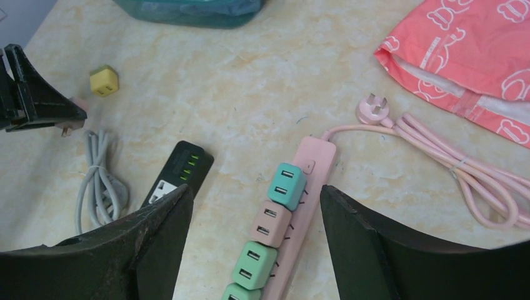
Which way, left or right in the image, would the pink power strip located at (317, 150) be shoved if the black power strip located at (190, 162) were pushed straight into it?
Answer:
right
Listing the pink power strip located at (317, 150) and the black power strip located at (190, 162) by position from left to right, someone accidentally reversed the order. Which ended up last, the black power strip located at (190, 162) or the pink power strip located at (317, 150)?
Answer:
the black power strip
